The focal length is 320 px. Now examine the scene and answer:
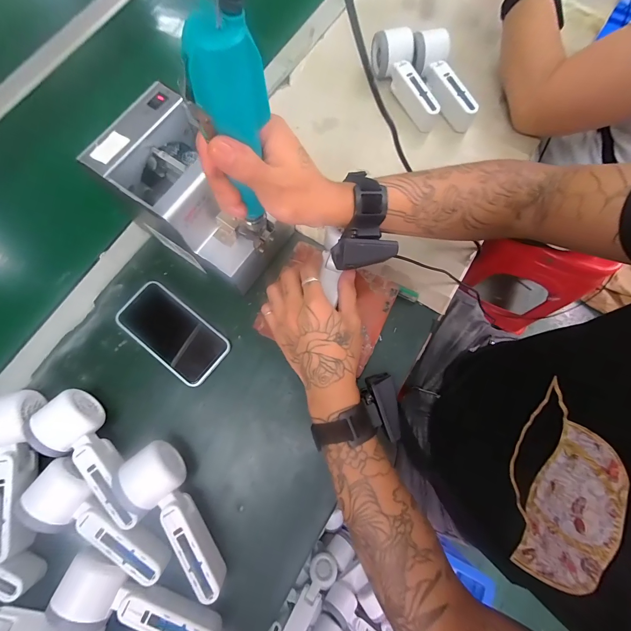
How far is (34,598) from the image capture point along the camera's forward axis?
321 mm

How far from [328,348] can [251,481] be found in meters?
0.20

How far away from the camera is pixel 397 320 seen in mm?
428

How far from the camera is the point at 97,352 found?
0.41m

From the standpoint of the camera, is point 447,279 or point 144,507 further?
point 447,279

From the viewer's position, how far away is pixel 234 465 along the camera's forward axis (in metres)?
0.38

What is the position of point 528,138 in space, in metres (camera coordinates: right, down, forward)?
(0.329, -0.272, 0.490)

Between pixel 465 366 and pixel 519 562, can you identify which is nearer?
pixel 519 562

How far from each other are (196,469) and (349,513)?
0.620 feet

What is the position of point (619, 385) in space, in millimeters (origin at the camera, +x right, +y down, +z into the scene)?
(319, 74, 333)

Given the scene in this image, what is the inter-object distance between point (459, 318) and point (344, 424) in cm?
35.9

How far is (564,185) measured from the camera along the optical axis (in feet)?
0.99

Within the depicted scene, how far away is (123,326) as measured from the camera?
1.343 feet

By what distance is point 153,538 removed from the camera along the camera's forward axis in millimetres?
343

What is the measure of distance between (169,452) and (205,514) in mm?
86

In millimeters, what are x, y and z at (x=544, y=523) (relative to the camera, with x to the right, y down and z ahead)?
(188, 171, 261)

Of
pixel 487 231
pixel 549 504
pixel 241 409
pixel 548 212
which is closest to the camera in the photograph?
pixel 549 504

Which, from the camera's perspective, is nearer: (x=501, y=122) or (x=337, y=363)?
(x=337, y=363)

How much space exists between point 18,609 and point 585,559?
19.63 inches

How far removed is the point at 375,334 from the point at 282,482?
0.21 meters

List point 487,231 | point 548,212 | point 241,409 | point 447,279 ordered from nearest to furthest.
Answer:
point 548,212, point 487,231, point 241,409, point 447,279

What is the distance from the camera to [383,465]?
31.3cm

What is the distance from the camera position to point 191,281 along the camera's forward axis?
0.44 m
